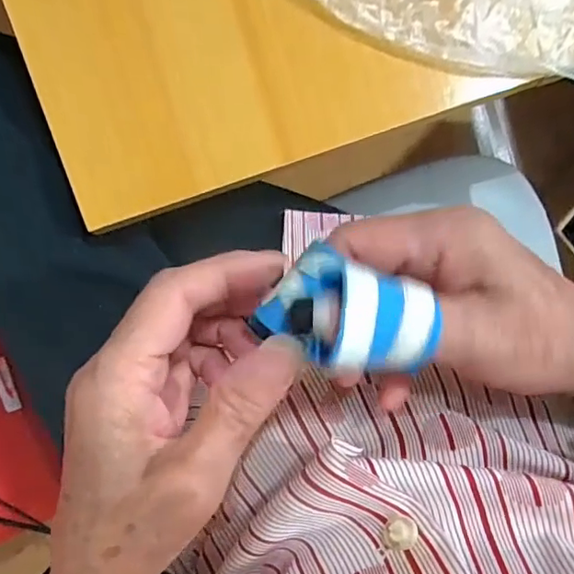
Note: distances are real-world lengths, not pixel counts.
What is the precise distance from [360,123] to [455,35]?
0.238 feet

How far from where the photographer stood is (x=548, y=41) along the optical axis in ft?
1.134

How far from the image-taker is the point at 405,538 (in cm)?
19.1

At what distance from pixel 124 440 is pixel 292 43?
0.904 ft

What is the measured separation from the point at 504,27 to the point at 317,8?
0.110 m

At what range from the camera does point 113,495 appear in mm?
162

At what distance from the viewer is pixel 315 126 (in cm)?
35.6

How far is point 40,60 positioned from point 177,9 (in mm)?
88

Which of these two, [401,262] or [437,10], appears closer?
[401,262]

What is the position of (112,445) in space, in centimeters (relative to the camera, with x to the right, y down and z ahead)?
(-5.4, 5.1, 16.3)

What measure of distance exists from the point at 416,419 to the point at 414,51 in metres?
0.229

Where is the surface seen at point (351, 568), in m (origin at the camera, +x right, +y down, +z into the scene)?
(0.026, 0.114, 0.195)

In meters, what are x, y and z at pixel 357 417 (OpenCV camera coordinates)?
(0.033, 0.063, 0.240)

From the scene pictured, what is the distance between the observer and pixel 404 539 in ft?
0.626

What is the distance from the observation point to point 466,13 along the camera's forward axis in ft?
1.137

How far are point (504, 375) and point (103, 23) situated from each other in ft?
1.038

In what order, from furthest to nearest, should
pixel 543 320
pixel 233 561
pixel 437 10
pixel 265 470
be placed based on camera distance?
pixel 437 10 → pixel 265 470 → pixel 233 561 → pixel 543 320

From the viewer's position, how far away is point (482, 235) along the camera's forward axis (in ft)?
0.611

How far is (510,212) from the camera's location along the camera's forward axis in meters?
0.467

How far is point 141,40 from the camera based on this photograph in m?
0.365

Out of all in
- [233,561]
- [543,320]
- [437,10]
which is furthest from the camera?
[437,10]

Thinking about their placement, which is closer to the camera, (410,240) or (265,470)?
(410,240)

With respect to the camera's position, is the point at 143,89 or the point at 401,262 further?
the point at 143,89
